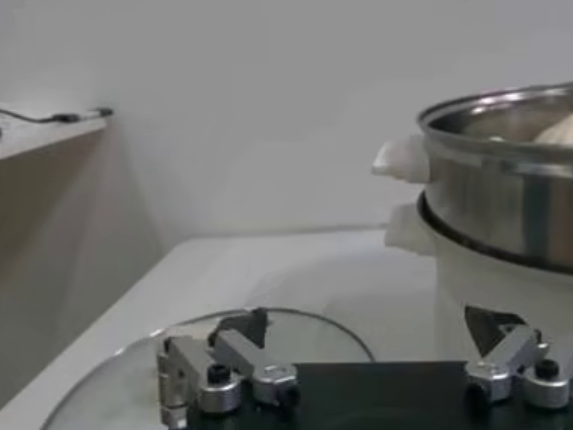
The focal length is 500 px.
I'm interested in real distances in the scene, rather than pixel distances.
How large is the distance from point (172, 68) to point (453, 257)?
567mm

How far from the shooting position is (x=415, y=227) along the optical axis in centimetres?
38.7

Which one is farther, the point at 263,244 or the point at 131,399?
the point at 263,244

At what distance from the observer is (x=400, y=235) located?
393mm

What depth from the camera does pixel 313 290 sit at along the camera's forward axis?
605 millimetres

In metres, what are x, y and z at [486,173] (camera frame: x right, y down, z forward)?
(0.120, -0.025, 0.284)

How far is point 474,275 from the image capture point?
0.324 meters

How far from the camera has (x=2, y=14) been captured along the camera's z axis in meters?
0.794

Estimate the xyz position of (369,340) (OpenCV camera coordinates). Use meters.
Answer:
(0.083, 0.124, 0.488)

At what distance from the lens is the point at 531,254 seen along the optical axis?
0.274 m

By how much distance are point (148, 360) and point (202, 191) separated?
0.348 meters

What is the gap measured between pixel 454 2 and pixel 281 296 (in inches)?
17.60

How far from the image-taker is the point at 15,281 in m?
0.947

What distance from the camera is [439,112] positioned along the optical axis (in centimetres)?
42.1

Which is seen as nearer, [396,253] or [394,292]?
[394,292]

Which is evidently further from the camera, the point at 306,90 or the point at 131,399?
the point at 306,90

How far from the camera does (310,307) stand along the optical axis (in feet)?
1.859

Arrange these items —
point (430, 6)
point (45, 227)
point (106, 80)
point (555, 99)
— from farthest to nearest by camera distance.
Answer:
point (45, 227) → point (106, 80) → point (430, 6) → point (555, 99)

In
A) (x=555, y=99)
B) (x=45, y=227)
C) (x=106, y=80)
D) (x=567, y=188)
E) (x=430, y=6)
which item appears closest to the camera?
(x=567, y=188)

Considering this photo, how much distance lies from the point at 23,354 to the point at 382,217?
0.736 m

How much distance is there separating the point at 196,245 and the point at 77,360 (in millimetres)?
288

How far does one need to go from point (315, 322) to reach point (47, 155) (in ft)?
1.870

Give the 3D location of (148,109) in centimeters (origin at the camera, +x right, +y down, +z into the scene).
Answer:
(-21.1, -16.4, 78.8)
